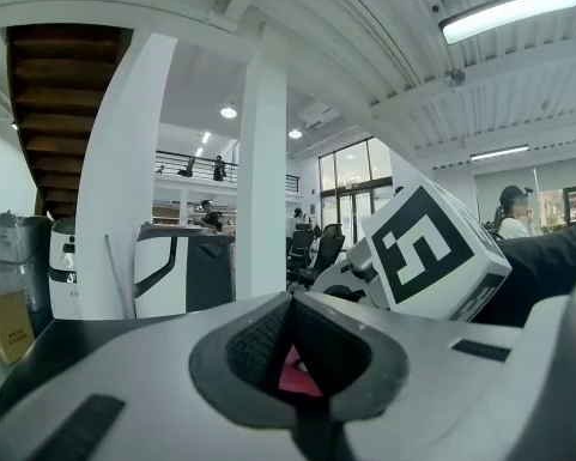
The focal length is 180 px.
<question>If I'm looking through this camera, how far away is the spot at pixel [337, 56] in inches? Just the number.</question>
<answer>46.7</answer>
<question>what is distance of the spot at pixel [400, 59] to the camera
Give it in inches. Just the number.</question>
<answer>42.4</answer>
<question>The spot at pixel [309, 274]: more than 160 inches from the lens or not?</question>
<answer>no</answer>
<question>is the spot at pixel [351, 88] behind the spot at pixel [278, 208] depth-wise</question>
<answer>yes</answer>
